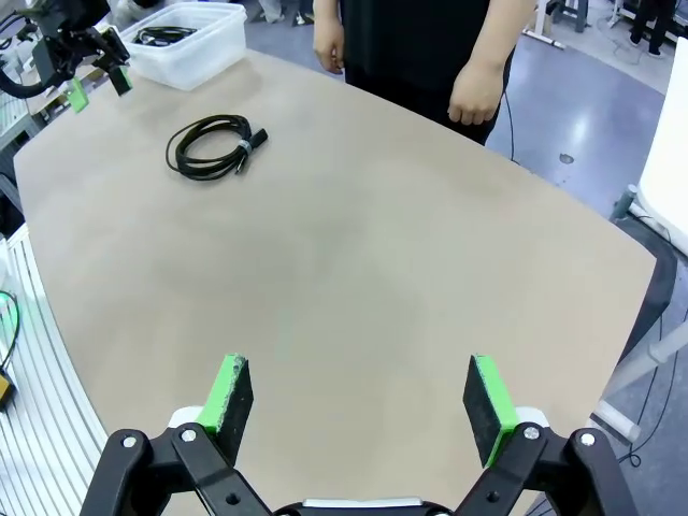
Please report the distance between the lens and the point at (520, 312).
Answer:
0.375 m or so.
How far from the point at (433, 17) is the point at (180, 298)?
Answer:
It's about 0.602 m.
Okay, the point at (433, 17) versus the point at (180, 298): which one's closer to the camera?
Answer:
I'd say the point at (180, 298).
